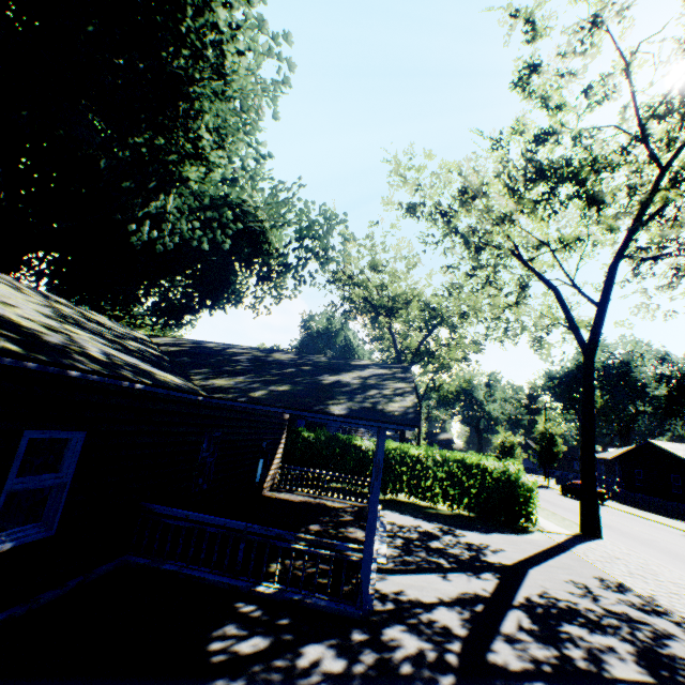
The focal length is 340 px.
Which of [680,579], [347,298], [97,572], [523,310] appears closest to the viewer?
[97,572]

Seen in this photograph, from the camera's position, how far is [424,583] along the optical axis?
830 centimetres

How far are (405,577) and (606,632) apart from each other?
13.9ft

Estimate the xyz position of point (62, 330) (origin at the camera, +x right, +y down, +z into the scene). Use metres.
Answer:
(-4.70, -0.21, 5.75)

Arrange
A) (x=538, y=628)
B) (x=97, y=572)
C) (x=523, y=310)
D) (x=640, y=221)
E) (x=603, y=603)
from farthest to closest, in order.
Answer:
(x=523, y=310) > (x=640, y=221) > (x=603, y=603) > (x=538, y=628) > (x=97, y=572)

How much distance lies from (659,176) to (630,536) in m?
18.0

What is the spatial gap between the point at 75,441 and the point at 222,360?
16.4ft

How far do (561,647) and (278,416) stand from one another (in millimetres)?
12117

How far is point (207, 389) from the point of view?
7.47 m

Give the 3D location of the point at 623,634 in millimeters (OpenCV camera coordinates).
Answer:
(5954, 6180, 7258)

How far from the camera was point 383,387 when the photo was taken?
8.89 meters

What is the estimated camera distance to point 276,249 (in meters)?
18.6

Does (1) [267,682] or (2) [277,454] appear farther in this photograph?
(2) [277,454]

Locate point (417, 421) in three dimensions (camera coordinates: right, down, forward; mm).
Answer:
(1460, 1522, 6625)

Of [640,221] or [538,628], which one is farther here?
[640,221]

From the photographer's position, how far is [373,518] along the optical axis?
6637 millimetres

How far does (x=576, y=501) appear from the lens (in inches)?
1208

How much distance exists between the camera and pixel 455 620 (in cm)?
680

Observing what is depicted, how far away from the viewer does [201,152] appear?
13.3 m

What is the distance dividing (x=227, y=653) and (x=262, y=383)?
15.9ft

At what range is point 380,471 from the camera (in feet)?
22.4

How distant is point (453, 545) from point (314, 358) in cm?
806

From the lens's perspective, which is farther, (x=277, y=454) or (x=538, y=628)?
(x=277, y=454)
